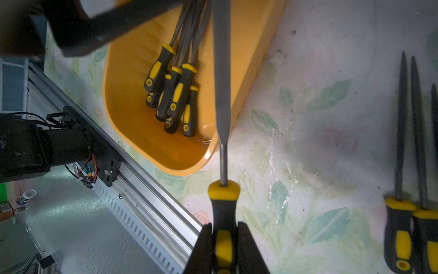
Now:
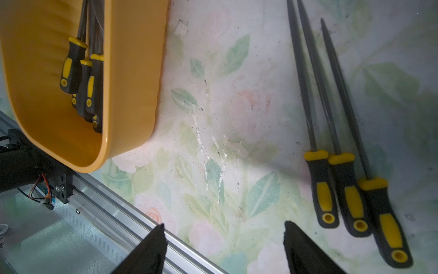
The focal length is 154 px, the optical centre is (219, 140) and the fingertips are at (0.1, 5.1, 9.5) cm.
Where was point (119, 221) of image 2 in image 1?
[162, 215]
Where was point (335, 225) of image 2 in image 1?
[409, 272]
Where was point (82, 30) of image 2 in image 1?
[175, 38]
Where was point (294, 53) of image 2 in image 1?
[398, 108]
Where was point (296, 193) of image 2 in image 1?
[365, 232]
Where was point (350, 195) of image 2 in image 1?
[432, 250]
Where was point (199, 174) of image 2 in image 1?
[263, 192]
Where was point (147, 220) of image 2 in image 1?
[193, 221]
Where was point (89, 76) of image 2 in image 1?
[177, 82]
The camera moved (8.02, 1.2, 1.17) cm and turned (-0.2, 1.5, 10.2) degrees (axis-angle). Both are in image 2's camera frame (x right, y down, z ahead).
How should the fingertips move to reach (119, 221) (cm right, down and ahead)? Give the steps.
In image 1: (162, 215)
Lens distortion: small
Corrected for the turn = (162, 215) rotated by (0.2, -1.5, -10.2) degrees = (172, 224)
Parallax in x = 172 − 119 = 53 px
Pixels from centre = 172 − 219 = -47 px
Depth = (focal length × move right − pixels from centre × move ahead) / parallax = (154 × 8.02 − (-47) × 1.17) / 53 = (1235.08 − (-54.99)) / 53 = 1290.07 / 53 = 24.3 cm
Right of the camera ≈ -15.8 cm
Down from the camera ≈ 12.0 cm
Offset = (right, down, depth) − fingertips = (-15.8, 12.0, 24.3) − (0.1, 5.1, 9.5) = (-15.9, 6.9, 14.8) cm
Between the fingers? no
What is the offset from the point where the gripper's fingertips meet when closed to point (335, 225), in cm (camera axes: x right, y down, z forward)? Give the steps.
In image 1: (409, 272)
Lens distortion: small
Corrected for the turn = (409, 272) rotated by (0.2, -1.5, -10.2) degrees = (418, 233)
Parallax in x = 418 − 335 = 83 px
Pixels from centre = 418 − 219 = 199 px
Depth = (focal length × move right − pixels from centre × move ahead) / parallax = (154 × 8.02 − 199 × 1.17) / 83 = (1235.08 − 232.83) / 83 = 1002.25 / 83 = 12.1 cm
Right of the camera ≈ 9.2 cm
Down from the camera ≈ 6.2 cm
Offset = (right, down, depth) − fingertips = (9.2, 6.2, 12.1) − (0.1, 5.1, 9.5) = (9.1, 1.1, 2.6) cm
Between the fingers? no
